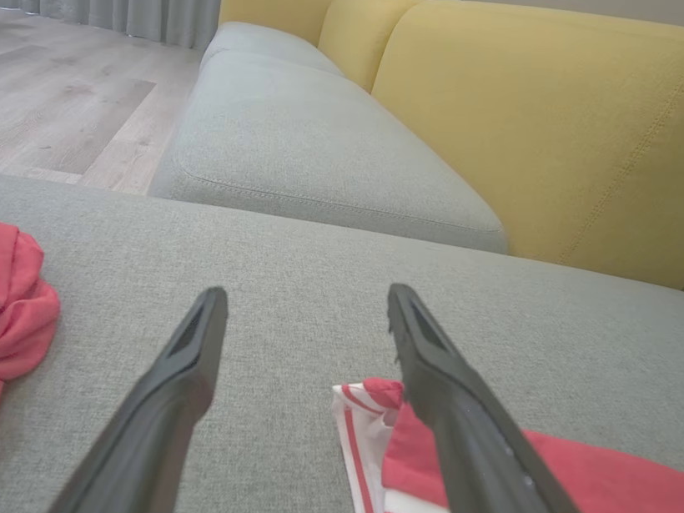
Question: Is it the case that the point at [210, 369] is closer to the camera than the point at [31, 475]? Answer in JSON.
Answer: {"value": true}

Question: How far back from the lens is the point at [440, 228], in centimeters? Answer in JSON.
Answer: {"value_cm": 62.0}

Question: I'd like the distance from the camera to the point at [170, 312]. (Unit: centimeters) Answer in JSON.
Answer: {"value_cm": 23.3}

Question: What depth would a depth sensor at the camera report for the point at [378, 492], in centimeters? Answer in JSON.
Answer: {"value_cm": 18.0}

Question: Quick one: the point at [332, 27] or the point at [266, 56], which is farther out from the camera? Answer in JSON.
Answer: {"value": "point at [332, 27]"}

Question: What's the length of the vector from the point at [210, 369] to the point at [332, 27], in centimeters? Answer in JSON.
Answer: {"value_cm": 248.0}

